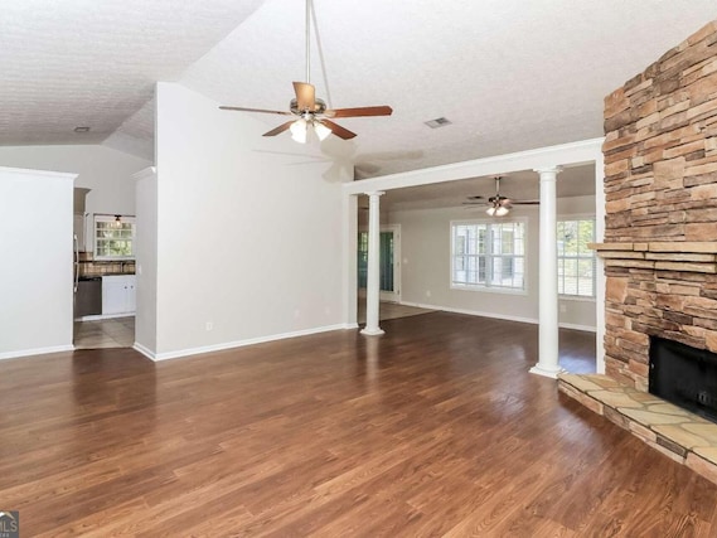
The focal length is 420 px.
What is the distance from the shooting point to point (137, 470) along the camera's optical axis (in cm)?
256

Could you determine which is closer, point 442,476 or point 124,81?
point 442,476

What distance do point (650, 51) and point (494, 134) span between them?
203 centimetres

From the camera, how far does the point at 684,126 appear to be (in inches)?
136

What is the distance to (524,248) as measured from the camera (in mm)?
8552

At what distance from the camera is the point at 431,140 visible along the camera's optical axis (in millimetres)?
5985

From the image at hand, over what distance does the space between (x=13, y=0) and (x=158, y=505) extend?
11.2ft

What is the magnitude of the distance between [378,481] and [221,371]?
2.79 meters

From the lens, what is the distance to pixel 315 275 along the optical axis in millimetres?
6957

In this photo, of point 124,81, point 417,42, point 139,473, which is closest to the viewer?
point 139,473

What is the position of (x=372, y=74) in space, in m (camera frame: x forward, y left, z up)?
(4.56, -0.14, 2.10)

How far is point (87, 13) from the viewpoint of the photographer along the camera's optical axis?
10.2ft

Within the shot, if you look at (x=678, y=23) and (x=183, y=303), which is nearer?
(x=678, y=23)

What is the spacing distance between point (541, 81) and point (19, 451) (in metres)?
5.36

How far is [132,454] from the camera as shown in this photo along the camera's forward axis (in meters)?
2.77

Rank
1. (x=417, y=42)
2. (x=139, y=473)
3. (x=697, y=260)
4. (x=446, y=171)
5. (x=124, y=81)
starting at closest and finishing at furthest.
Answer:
(x=139, y=473) → (x=697, y=260) → (x=417, y=42) → (x=124, y=81) → (x=446, y=171)

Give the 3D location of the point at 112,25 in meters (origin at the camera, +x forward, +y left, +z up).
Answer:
(3.39, 2.03, 2.00)

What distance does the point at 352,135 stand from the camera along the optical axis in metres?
3.62

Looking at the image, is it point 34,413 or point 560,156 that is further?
point 560,156

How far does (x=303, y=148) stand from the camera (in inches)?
261

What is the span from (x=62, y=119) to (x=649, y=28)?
6828mm

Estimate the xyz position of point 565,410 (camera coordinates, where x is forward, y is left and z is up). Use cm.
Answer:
(371, -178, -122)

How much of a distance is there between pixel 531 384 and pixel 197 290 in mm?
4162
